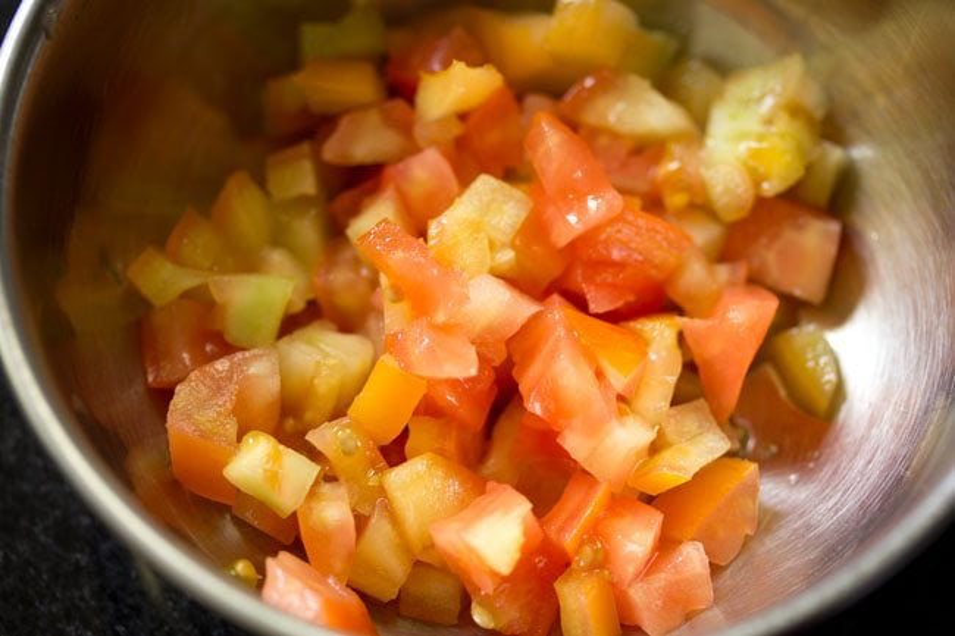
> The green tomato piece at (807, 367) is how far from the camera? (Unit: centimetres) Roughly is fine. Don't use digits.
twenty-seven centimetres
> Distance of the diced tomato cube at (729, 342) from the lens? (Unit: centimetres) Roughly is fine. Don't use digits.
twenty-six centimetres
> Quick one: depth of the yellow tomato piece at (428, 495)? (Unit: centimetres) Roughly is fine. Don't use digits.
twenty-four centimetres
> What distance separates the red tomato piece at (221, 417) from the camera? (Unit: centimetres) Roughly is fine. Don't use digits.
twenty-five centimetres
